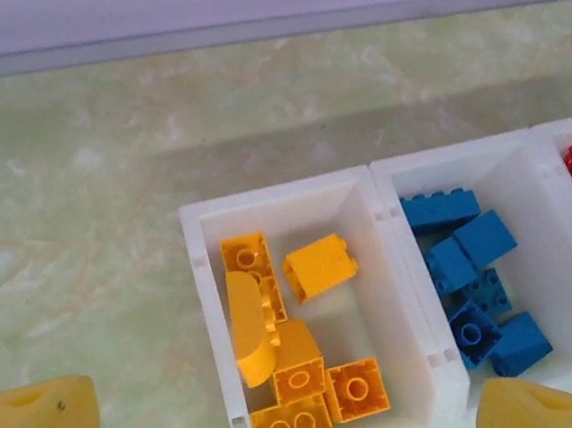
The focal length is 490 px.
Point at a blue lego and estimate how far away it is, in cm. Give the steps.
Location: (524, 346)
Endpoints: (492, 362), (539, 330)
Size in the image = sqrt((539 - 492)^2 + (362 - 330)^2) = 57 px
Physical size: about 4.2 cm
Distance = focal length * physical size / size in the image = 490 * 4.2 / 57 = 36.1 cm
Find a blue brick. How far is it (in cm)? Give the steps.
Location: (485, 238)
Endpoints: (472, 220), (496, 258)
Size in the image = sqrt((496 - 472)^2 + (258 - 220)^2) = 45 px
Physical size: about 3.1 cm
Distance = focal length * physical size / size in the image = 490 * 3.1 / 45 = 33.8 cm
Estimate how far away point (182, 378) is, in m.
0.327
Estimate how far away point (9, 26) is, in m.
0.389
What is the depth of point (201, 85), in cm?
40.7
